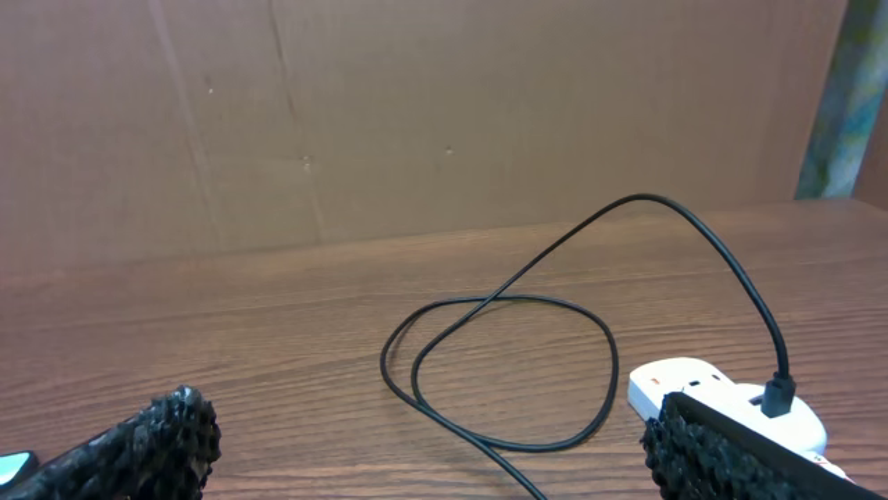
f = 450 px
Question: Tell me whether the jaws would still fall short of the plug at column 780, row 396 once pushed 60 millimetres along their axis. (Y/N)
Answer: Y

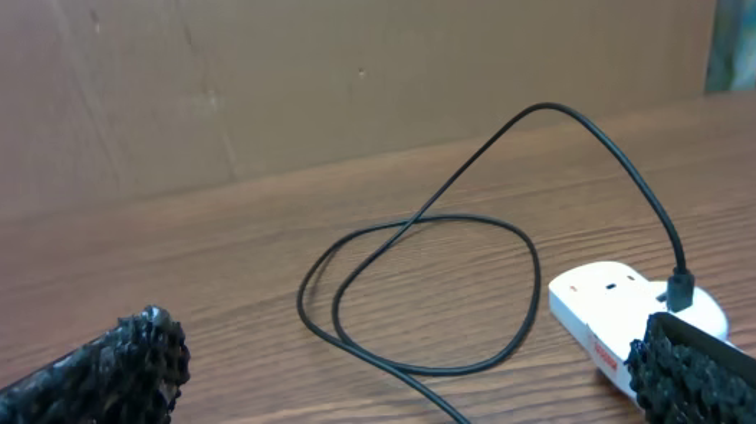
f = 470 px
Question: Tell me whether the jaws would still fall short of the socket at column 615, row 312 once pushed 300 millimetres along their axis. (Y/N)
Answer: N

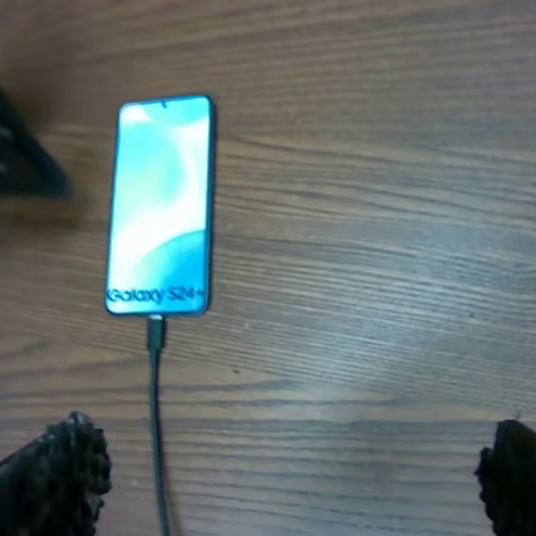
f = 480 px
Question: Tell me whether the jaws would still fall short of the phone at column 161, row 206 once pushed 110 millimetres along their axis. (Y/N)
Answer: Y

